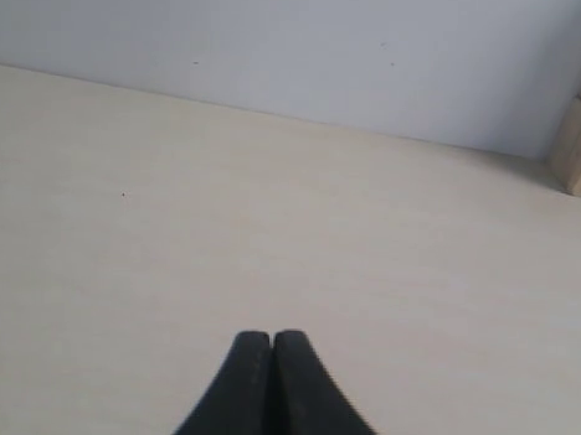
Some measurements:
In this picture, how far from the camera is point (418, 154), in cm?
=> roughly 64.1 centimeters
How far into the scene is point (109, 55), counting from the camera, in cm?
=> roughly 64.6 centimeters
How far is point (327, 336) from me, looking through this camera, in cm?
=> roughly 39.2 centimeters
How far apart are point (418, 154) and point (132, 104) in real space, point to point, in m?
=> roughly 0.303 meters
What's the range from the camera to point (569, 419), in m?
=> roughly 0.366 meters
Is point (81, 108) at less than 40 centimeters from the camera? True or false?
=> false
